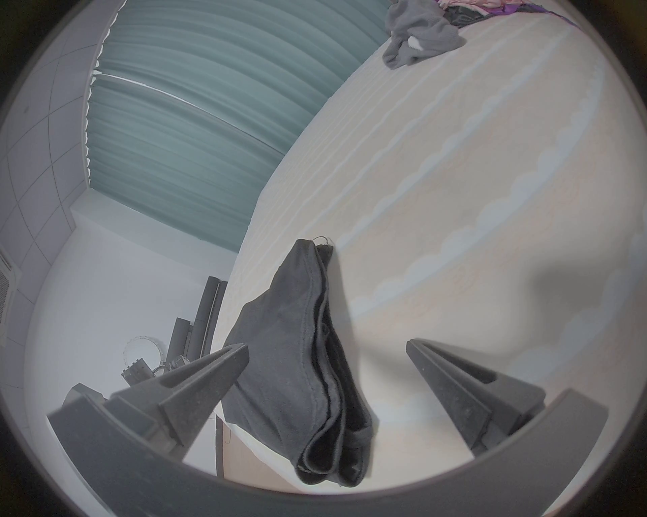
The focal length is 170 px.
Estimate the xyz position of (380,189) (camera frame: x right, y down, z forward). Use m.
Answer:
(0.057, -0.069, 0.163)

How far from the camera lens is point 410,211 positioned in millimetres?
125

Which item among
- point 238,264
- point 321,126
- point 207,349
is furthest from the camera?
point 207,349

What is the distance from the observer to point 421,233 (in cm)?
11.1

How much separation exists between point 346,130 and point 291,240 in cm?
25.9

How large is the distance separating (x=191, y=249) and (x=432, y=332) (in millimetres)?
2630

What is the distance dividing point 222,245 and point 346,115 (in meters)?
2.432

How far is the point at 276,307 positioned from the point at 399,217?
16.5 centimetres

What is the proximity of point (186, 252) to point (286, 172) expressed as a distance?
206.8cm

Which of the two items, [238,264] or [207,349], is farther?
[207,349]

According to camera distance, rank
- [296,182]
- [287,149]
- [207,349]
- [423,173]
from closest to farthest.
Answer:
[423,173] → [296,182] → [287,149] → [207,349]

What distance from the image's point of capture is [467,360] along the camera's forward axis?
6.1 centimetres

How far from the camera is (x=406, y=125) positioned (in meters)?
0.162

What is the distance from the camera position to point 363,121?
0.864 ft

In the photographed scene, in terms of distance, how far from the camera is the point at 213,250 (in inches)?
86.51

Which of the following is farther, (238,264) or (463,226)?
(238,264)

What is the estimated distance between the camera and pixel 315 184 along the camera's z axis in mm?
315

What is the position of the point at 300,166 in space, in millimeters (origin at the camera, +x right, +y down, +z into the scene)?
(-73, -292, 512)

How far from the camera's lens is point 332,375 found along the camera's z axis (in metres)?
0.105

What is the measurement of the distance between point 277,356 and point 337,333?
74 mm

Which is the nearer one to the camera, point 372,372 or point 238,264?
point 372,372

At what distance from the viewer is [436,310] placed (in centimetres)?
8.5

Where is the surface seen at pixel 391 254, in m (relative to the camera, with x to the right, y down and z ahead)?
(0.051, -0.003, 0.126)
